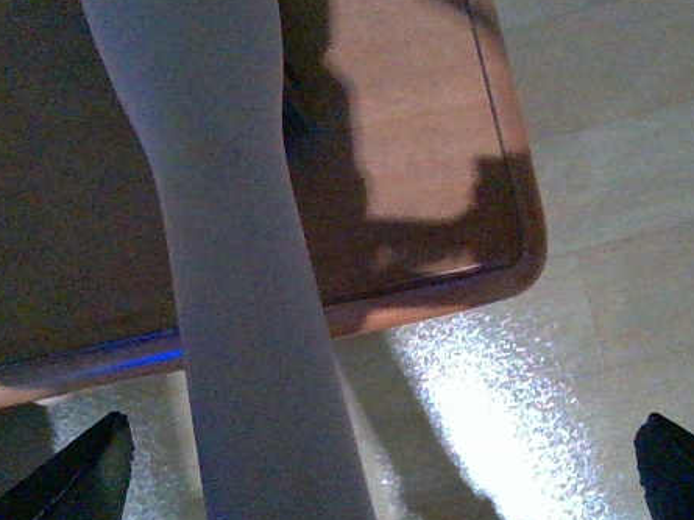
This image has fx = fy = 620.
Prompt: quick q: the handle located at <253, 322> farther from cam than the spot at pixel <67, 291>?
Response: No

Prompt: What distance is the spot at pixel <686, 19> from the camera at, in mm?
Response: 690 millimetres, roughly.

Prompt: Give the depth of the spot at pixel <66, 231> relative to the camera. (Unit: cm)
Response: 18.7 centimetres.

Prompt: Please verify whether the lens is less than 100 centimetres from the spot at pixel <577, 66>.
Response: Yes

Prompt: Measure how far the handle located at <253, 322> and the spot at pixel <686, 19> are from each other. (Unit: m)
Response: I get 0.748 metres.

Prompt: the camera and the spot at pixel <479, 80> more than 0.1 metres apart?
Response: Yes

